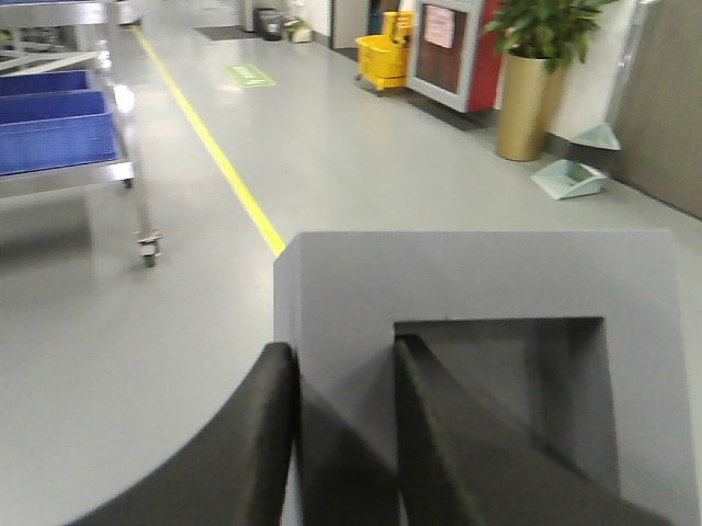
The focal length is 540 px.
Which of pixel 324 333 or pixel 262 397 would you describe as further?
pixel 324 333

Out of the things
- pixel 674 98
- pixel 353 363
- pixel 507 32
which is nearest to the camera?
pixel 353 363

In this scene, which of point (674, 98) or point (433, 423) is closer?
point (433, 423)

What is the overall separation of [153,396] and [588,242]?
4.827ft

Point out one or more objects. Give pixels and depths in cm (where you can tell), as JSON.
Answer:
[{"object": "yellow mop bucket", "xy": [387, 60]}, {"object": "potted plant", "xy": [527, 104], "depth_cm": 275.9}]

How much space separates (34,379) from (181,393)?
410mm

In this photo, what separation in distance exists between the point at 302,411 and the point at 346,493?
1.9 cm

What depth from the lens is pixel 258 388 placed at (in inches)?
3.71

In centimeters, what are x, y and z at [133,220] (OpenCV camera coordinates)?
(-86.3, -7.8, 228.2)

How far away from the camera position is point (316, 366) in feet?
0.372

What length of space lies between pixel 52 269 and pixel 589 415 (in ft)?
6.990

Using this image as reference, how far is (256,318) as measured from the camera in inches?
67.66

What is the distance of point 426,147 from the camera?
309.3cm

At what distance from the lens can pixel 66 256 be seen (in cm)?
202.8

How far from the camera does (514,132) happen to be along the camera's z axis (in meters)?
2.856

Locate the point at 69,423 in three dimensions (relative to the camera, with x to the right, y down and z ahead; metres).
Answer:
(-0.666, 0.456, 1.351)

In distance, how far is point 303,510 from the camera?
110 millimetres

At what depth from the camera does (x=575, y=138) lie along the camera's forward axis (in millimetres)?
2667
